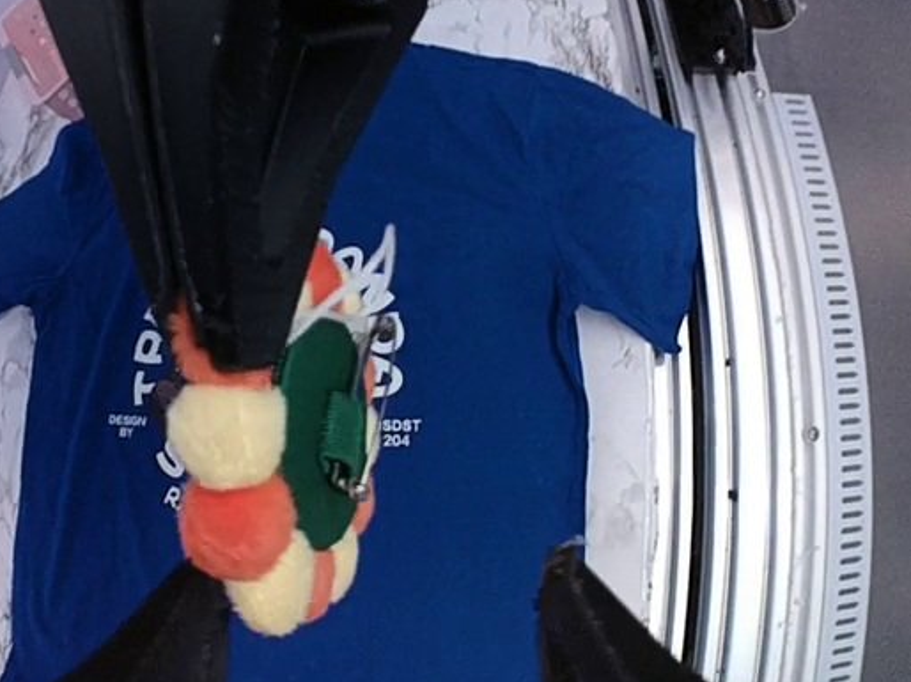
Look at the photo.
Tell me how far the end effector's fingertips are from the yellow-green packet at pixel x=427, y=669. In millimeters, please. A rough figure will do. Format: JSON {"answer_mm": null}
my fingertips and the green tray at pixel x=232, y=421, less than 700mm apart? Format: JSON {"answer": null}
How far is the fingertip position from the metal rail at pixel x=775, y=385, in millimeters? A rough figure will do. Format: JSON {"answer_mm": 379}
